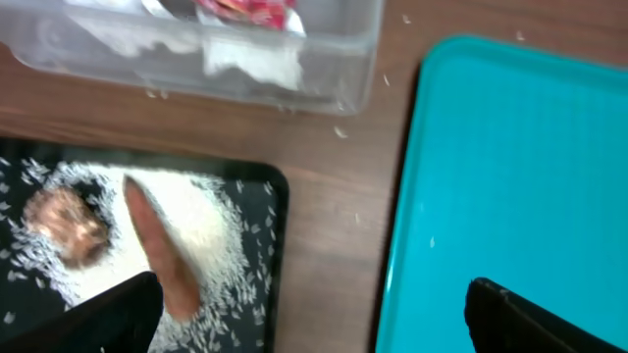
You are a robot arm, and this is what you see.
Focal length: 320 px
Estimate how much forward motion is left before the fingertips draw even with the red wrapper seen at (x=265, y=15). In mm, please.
225 millimeters
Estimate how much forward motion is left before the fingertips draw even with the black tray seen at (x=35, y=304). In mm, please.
108 millimeters
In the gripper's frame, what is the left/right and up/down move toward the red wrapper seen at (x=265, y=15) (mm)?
41 millimeters to the left, then 77 millimeters up
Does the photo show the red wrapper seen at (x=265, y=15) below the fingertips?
no
